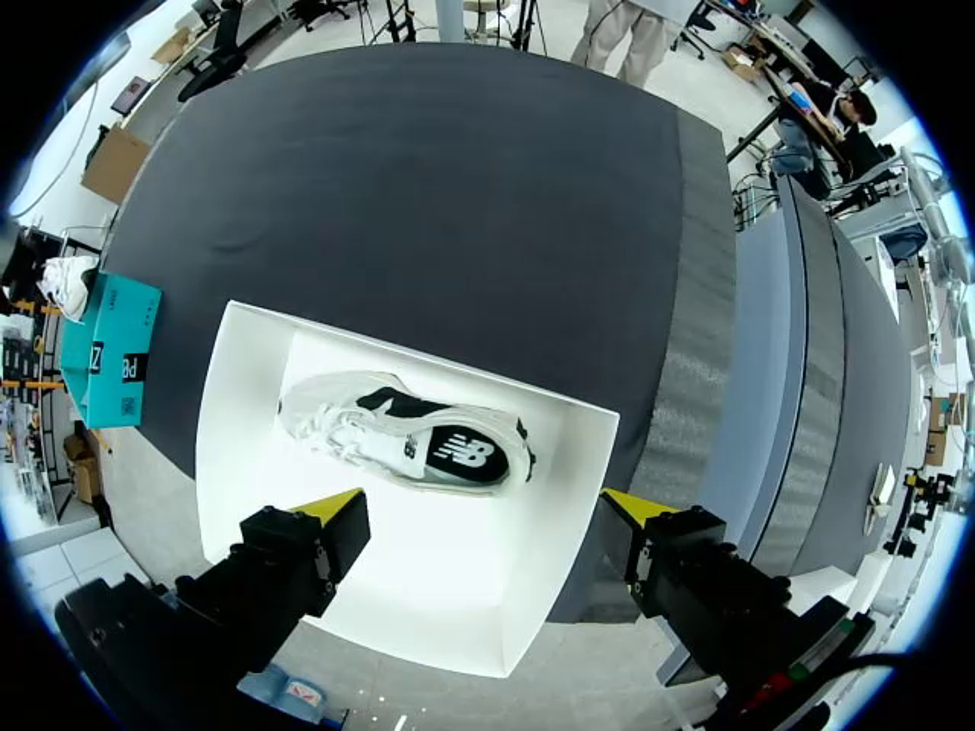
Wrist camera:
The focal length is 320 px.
If the robot picked up the white shoebox and carried it over to the shoe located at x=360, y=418, would it move up or down in the image?
Up.
Is the shoe less broad than 5.3 centimeters? Reply YES or NO.
NO.
